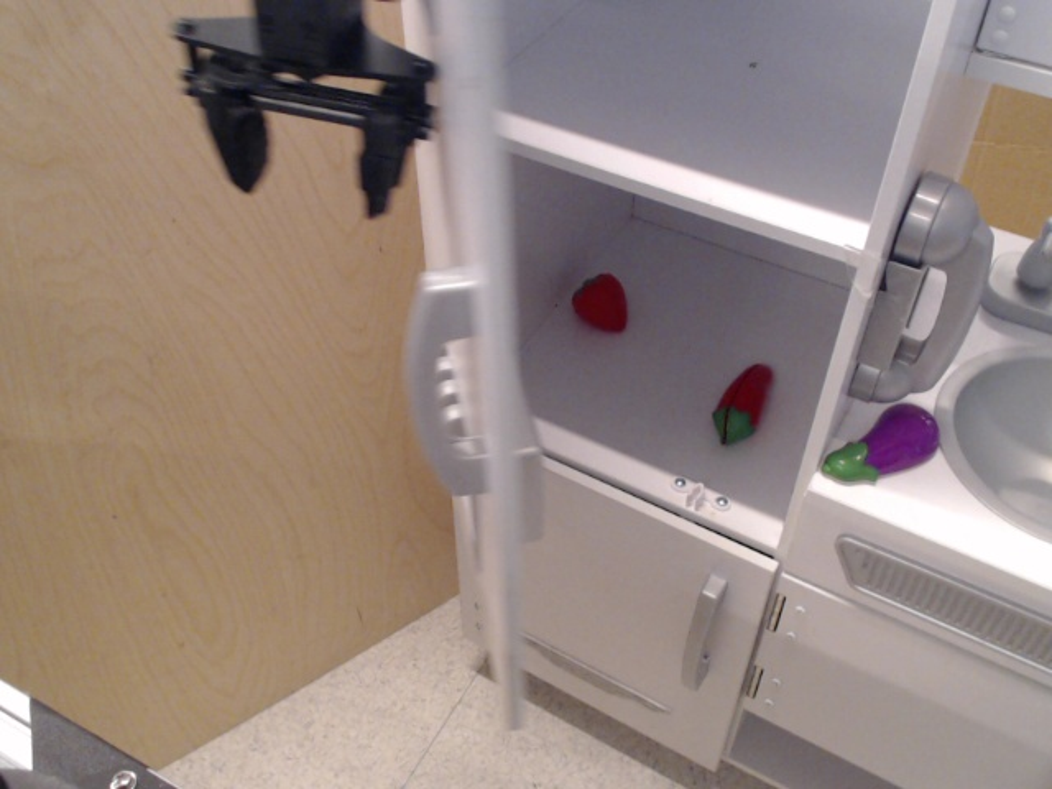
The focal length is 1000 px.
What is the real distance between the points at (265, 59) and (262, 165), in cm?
6.6
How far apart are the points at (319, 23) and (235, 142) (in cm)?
7.0
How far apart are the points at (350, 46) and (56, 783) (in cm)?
27.1
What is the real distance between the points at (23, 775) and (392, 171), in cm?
24.6
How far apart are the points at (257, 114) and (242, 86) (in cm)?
2.3
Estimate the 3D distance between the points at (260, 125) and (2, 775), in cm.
27.0
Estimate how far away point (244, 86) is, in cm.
39.5
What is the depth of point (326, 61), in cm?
37.1
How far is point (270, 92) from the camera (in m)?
0.394
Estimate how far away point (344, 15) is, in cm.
37.6
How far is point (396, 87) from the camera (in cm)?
38.8
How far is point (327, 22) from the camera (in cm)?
36.1
